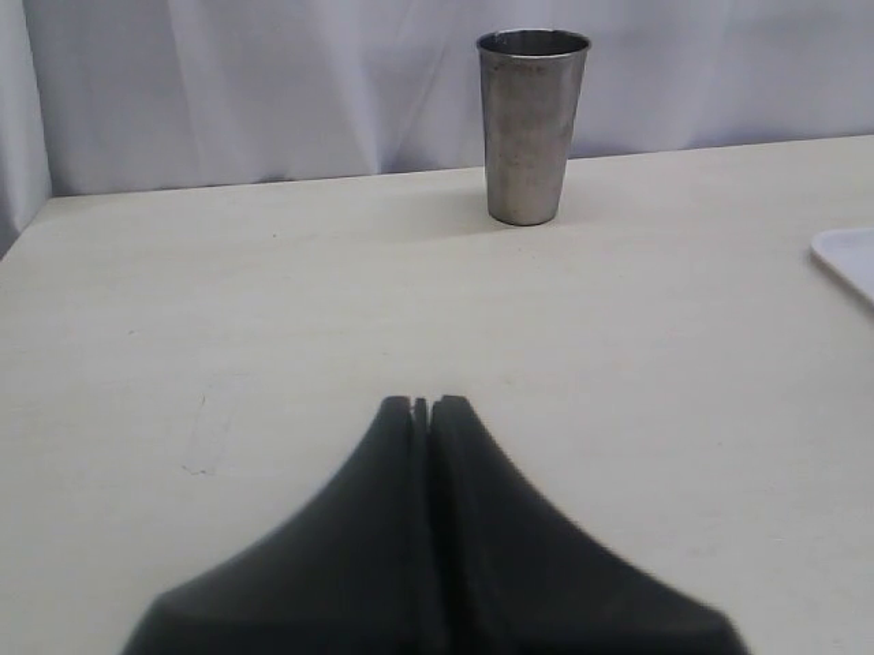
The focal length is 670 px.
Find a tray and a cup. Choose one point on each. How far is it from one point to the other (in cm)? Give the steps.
Tray: at (850, 258), depth ≈ 51.2 cm
Cup: at (531, 126), depth ≈ 51.5 cm
Difference across the image ≈ 26.0 cm
Depth difference = 51.5 - 51.2 = 0.3 cm
Straight-line distance = √(difference across the image² + depth difference²) = √(26.0² + 0.3²) = 26.0 cm
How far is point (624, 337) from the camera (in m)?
0.439
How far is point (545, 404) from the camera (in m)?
0.388
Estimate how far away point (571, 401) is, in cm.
38.9
